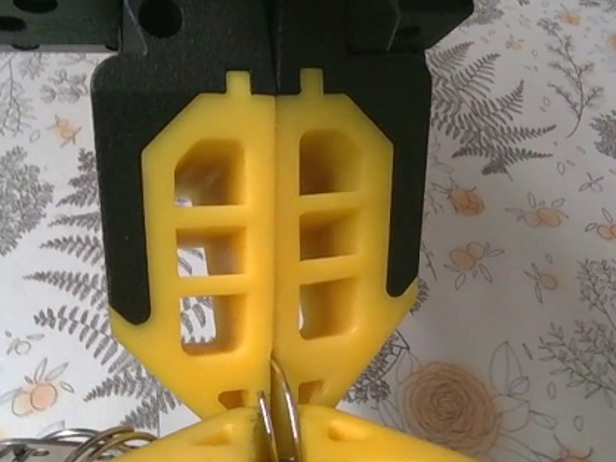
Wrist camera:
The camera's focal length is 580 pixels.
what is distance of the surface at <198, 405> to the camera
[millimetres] It's 94 millimetres away.
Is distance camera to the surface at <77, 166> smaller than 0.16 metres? No.
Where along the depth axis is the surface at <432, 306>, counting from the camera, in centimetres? Close to 27.5 centimetres.
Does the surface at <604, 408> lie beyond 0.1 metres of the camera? Yes.
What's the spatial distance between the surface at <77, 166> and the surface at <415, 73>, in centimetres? Approximately 25.0 centimetres.
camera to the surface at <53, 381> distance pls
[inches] Roughly 9.1 inches from the viewpoint.
